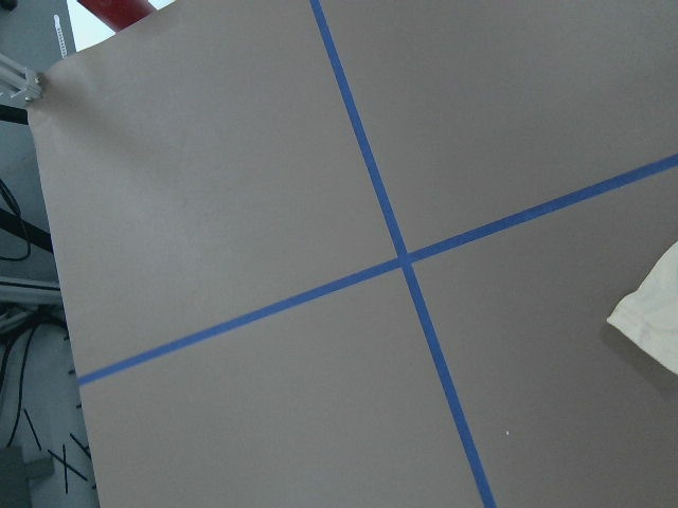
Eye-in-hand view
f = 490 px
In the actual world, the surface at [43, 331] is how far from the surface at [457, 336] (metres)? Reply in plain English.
As the crow flies, the surface at [43, 331] to the surface at [457, 336] is 1.48 m.

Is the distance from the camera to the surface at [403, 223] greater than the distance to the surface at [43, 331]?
No.

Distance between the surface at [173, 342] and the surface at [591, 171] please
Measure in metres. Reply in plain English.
The real-world distance between the surface at [173, 342] and the surface at [591, 171] is approximately 0.45 m.

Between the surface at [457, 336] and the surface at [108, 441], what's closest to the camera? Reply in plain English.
Looking at the surface at [457, 336] and the surface at [108, 441], what sits nearer the lens is the surface at [457, 336].

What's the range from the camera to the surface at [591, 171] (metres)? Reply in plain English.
Relative to the camera, the surface at [591, 171] sits at a depth of 0.44 m.

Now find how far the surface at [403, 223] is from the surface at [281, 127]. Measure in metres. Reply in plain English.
The actual distance between the surface at [281, 127] and the surface at [403, 223] is close to 0.17 m.

